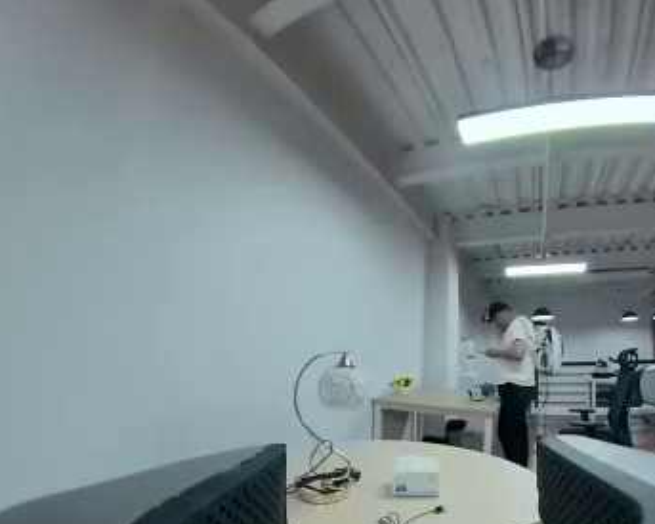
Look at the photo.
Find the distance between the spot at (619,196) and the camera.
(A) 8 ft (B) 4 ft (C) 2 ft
A
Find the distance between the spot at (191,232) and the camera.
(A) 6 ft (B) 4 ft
B
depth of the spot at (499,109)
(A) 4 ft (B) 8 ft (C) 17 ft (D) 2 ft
A
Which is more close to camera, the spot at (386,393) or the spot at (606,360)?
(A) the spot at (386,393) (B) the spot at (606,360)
A
